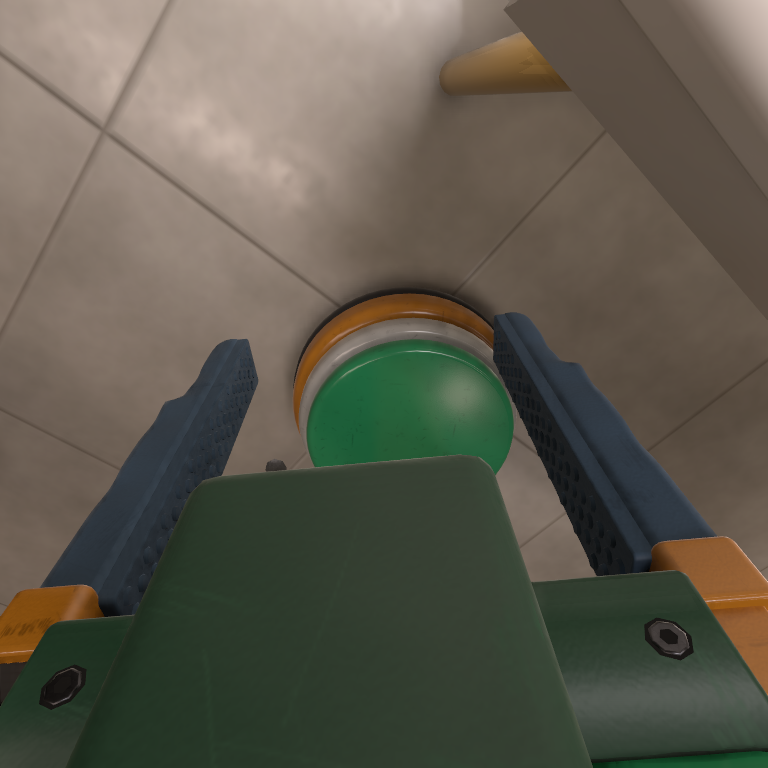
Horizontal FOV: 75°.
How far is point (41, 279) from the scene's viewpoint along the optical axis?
87.3 centimetres

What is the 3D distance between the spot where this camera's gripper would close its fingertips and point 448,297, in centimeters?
71.9

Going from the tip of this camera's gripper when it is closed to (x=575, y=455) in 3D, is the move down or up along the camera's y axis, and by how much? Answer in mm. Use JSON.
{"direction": "down", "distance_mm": 26}

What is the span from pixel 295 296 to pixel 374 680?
0.908 meters

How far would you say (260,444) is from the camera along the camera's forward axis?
42.12 inches

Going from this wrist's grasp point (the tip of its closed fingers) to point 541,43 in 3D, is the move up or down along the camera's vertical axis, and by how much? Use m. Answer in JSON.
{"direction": "up", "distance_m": 0.116}

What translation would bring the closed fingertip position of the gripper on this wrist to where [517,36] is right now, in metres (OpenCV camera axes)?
(0.111, -0.268, 0.233)

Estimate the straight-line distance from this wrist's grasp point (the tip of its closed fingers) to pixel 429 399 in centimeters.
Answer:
63.2

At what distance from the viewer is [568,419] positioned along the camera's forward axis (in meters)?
0.109

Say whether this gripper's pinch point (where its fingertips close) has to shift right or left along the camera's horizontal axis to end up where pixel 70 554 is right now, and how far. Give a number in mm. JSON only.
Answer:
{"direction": "left", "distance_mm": 51}

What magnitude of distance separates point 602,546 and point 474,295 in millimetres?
864

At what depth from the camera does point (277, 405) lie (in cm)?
102.2

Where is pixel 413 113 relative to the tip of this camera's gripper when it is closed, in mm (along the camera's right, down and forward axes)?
(49, -406, 600)

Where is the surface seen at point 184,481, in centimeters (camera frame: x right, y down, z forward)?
(-4.3, 2.1, 10.7)

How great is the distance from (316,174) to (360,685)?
0.860 meters

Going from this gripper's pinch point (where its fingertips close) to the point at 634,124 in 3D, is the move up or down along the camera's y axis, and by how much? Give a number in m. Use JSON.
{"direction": "up", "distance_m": 0.082}

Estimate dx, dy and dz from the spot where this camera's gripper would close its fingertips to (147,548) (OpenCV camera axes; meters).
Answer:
(-0.039, 0.041, -0.079)

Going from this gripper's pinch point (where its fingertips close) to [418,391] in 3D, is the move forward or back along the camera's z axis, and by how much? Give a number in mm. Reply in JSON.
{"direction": "forward", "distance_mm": 618}

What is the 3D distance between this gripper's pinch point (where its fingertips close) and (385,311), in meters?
0.656

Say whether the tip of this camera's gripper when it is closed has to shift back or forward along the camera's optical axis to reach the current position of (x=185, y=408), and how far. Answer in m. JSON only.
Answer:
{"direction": "back", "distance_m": 0.042}
